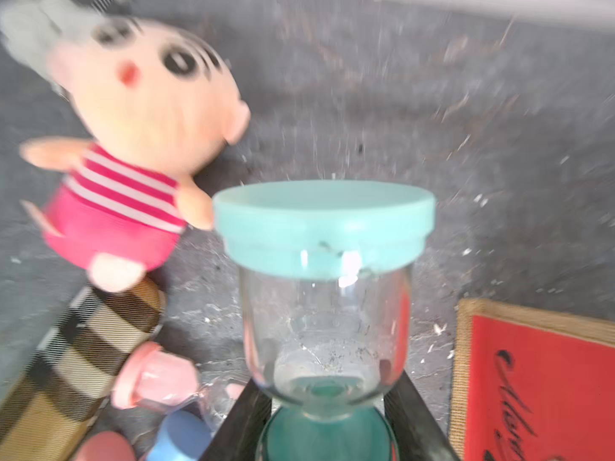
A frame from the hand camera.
Question: Where along the depth axis is pixel <189, 454>, counting from the camera?
Answer: Roughly 208 mm

Question: depth from camera for pixel <346, 5>
Answer: Roughly 305 mm

Question: In this picture, how far from the camera is pixel <98, 213>?
Answer: Roughly 199 mm

Question: Tell me the distance from the camera to pixel <115, 431>.
Answer: Roughly 243 mm

Question: Could you tell me how far apart pixel <98, 213> and pixel <214, 234> really are?
Answer: Roughly 85 mm

Question: I'm trying to figure out if pixel <214, 234> or pixel <81, 84> is closer to the camera. Which?
Answer: Pixel <81, 84>

Question: How far is pixel <189, 454> located from pixel <346, 5>?
Answer: Roughly 408 mm

Question: Estimate how far from the lens pixel <540, 3> is.
Answer: Roughly 311 mm

